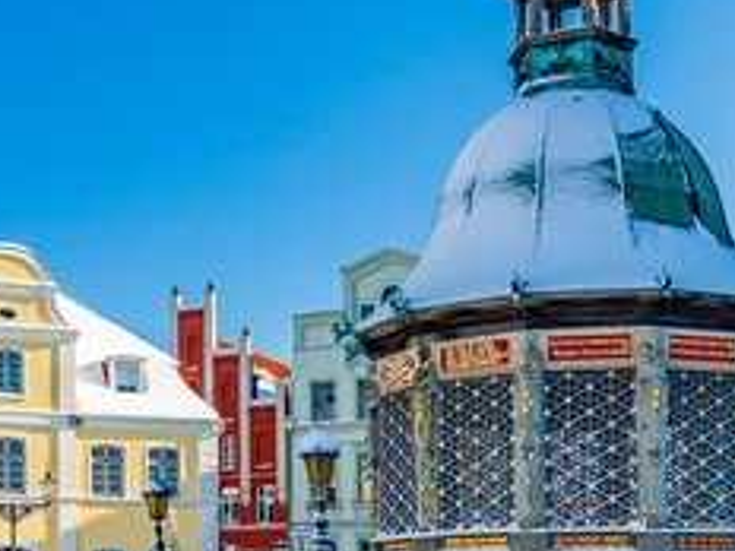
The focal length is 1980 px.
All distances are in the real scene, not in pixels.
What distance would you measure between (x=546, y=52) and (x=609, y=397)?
23.9ft

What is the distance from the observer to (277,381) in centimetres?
6379

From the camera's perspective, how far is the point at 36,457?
5427 centimetres

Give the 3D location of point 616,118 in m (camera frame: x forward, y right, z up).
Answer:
(31.06, 3.86, 2.44)

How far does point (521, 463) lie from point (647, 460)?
174 cm

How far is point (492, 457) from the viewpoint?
28575mm

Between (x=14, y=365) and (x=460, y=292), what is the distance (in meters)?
27.6

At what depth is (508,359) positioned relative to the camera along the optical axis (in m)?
28.5

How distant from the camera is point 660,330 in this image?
28257 mm

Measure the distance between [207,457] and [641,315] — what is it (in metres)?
30.3

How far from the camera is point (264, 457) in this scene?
203ft

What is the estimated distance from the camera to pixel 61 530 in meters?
54.2

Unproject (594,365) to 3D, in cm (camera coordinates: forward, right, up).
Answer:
(2832, 318, -126)

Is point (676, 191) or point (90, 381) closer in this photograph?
point (676, 191)

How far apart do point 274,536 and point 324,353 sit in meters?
5.81

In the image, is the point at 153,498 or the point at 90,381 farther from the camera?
the point at 90,381

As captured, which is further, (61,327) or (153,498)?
(61,327)

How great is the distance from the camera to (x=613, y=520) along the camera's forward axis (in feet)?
92.1

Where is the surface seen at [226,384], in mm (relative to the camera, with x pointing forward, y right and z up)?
(62781, -4453, -3447)

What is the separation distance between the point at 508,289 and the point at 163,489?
20.0 feet

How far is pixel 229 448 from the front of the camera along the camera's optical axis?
62529mm
